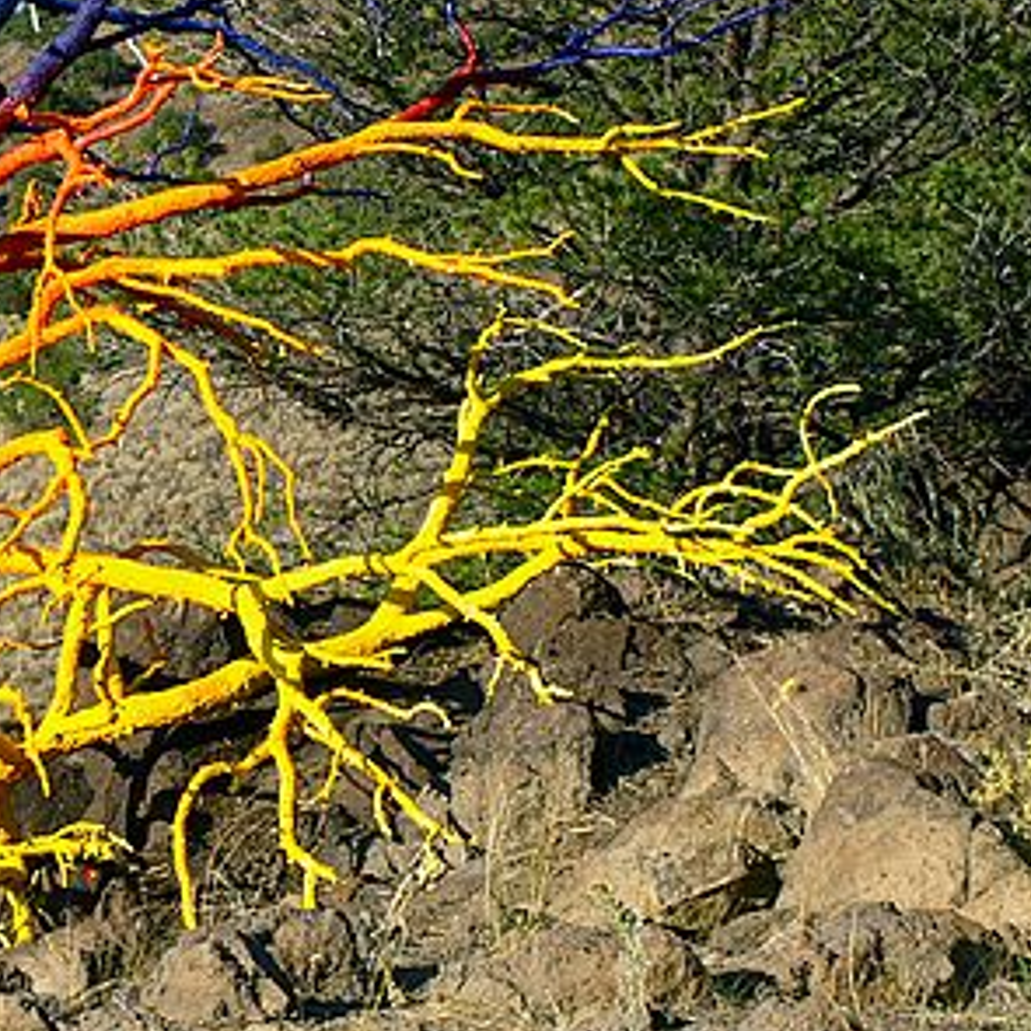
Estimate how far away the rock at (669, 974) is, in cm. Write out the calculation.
Opposite edges: (662, 927), (662, 1025)
True size ≈ 28.0 cm
Size in the image = 1025 - 927 = 98 px
Focal length ≈ 2730 px
Depth = focal length * true size / size in the image = 2730 * 28.0 / 98 = 780.0 cm
